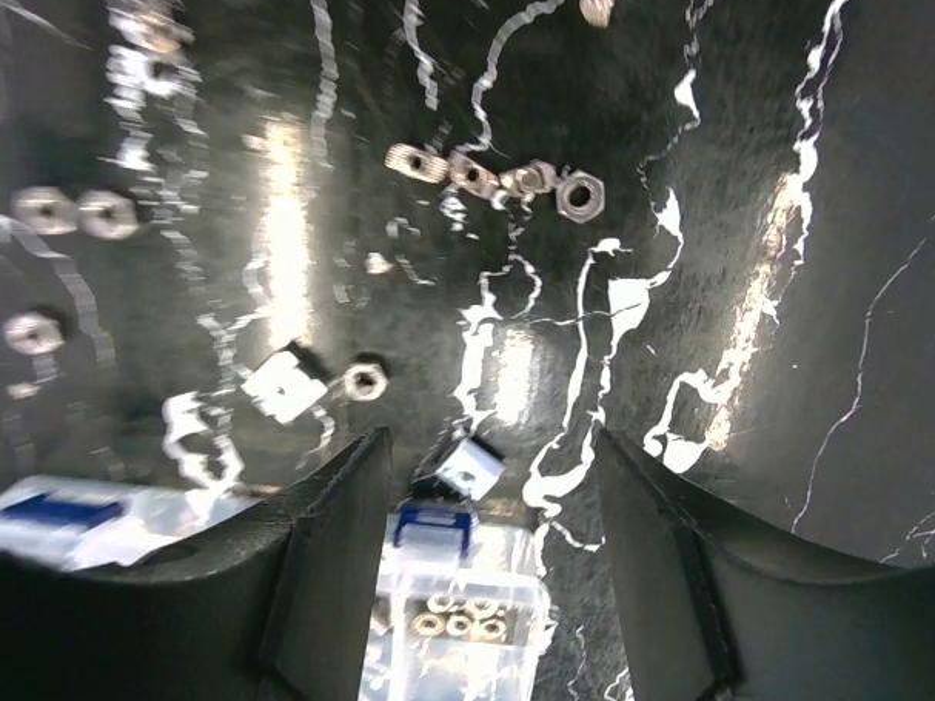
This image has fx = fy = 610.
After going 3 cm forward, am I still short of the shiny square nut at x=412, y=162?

Yes

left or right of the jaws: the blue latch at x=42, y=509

Left

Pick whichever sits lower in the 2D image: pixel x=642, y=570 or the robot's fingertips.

Pixel x=642, y=570

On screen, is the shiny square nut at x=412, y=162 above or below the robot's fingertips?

Above

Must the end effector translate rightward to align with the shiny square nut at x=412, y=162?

No

